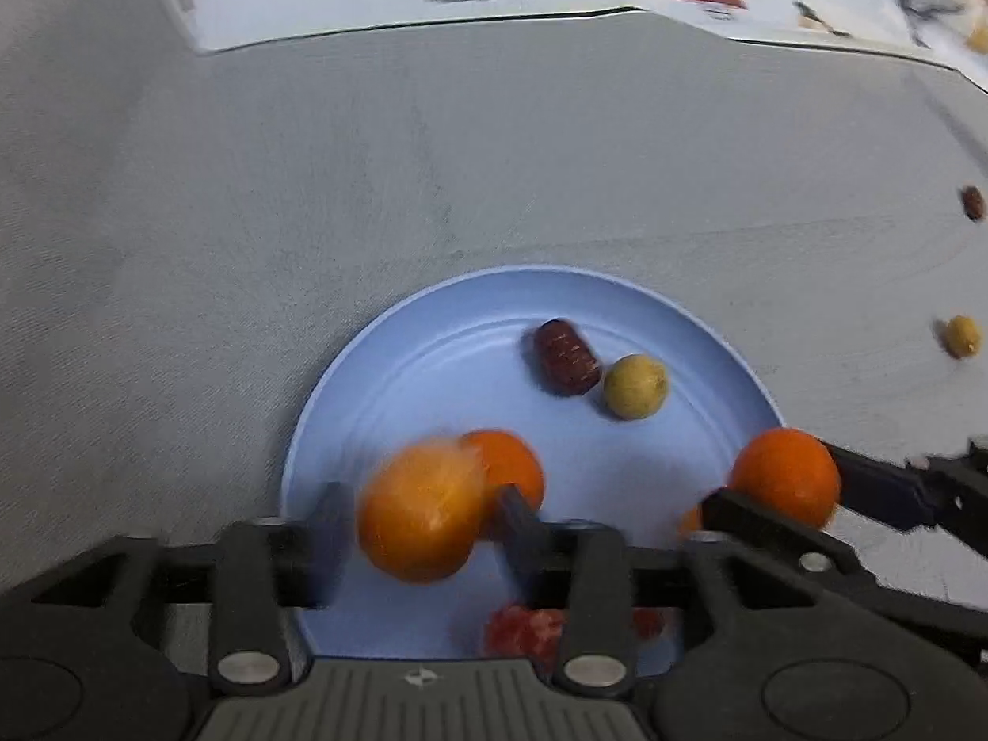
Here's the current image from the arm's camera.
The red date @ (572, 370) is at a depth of 22.3 centimetres.
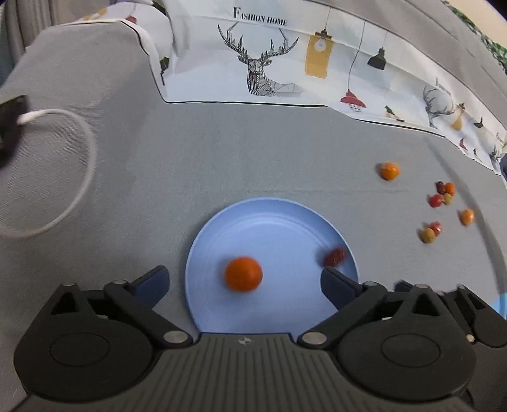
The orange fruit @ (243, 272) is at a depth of 23.0 centimetres.
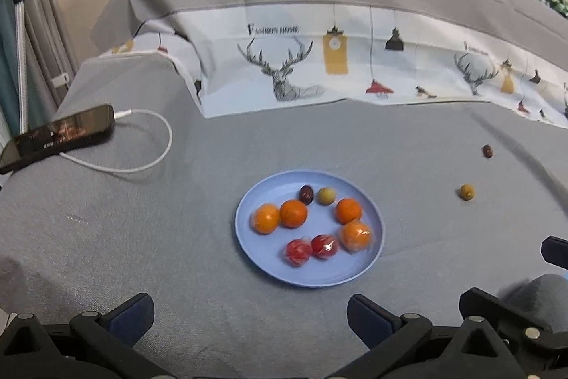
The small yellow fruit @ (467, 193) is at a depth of 41.6 centimetres.
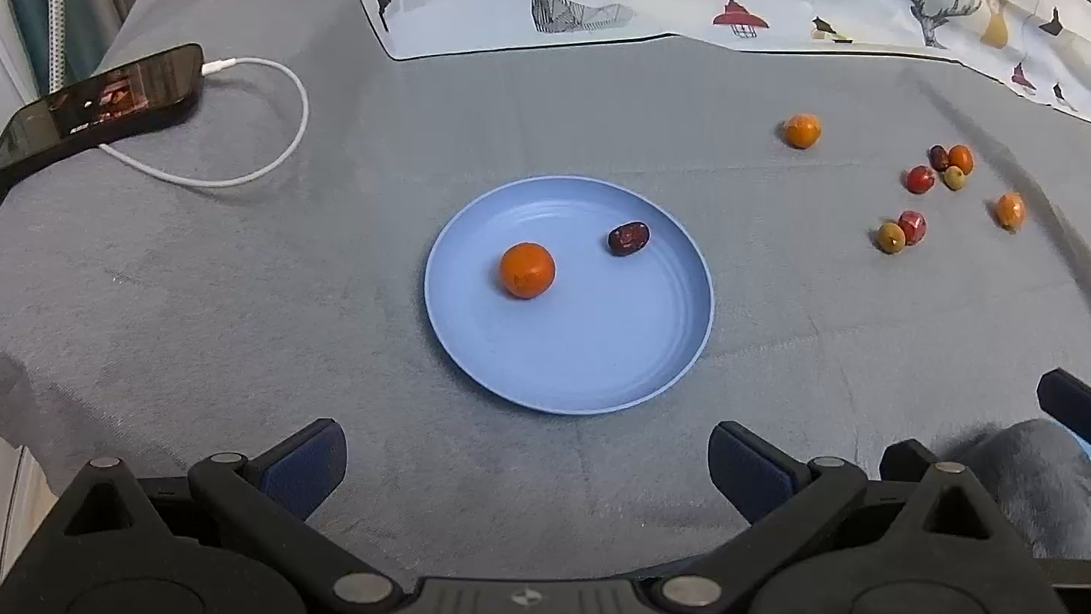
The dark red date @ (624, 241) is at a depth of 40.9 centimetres.
